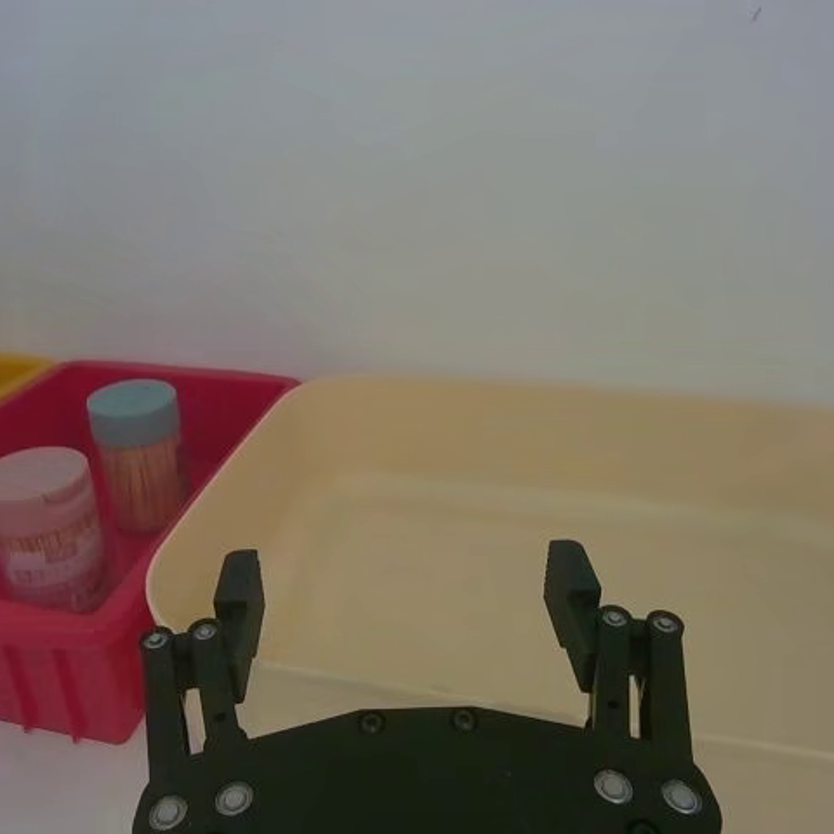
gripper aperture needed for the blue lid located at x=134, y=414 (millimeters)? Roughly is fine. Just the number.
48

The pink lid located at x=40, y=523 and the big cream plastic tray: which is further from the camera?
big cream plastic tray

depth of the red plastic bin
Report lengths in millimeters. Roughly is fine. Just the number.
260

